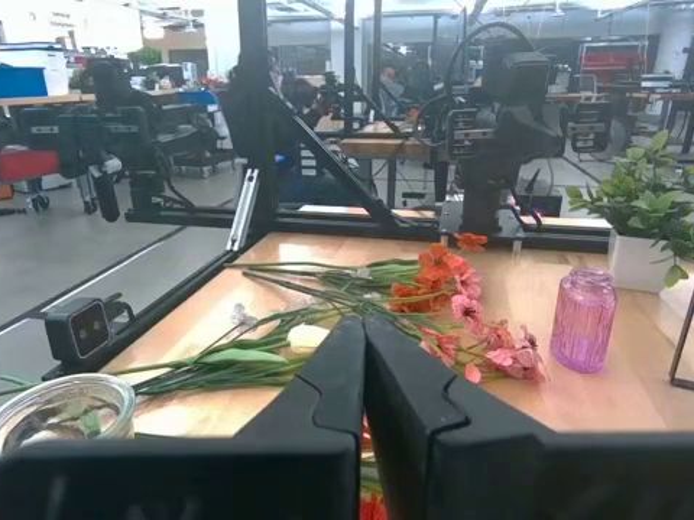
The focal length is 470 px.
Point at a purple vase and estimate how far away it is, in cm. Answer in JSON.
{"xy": [587, 301], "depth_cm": 39.9}
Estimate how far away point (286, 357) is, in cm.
43.0
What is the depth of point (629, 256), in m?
0.546
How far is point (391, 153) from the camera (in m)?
1.971
